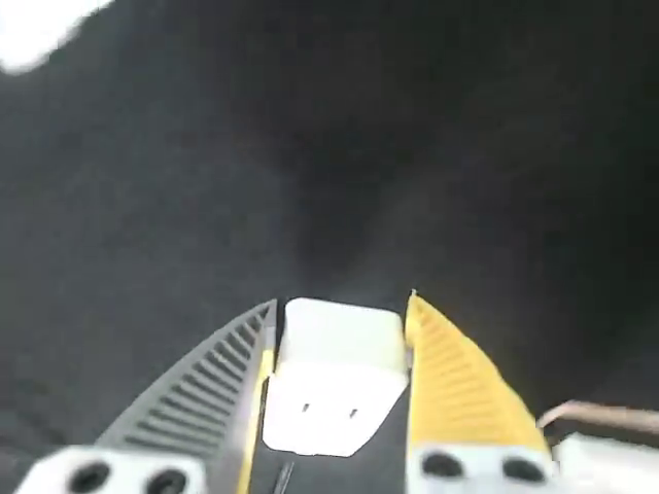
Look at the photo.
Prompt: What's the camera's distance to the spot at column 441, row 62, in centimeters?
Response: approximately 13.9 centimeters

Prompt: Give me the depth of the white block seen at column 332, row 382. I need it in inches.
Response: approximately 4.7 inches

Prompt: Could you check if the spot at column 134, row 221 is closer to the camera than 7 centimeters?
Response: no

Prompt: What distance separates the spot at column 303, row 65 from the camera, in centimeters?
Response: approximately 13.7 centimeters

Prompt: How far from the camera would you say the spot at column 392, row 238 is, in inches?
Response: approximately 6.1 inches

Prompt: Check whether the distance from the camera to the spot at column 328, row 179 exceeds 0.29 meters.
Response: no

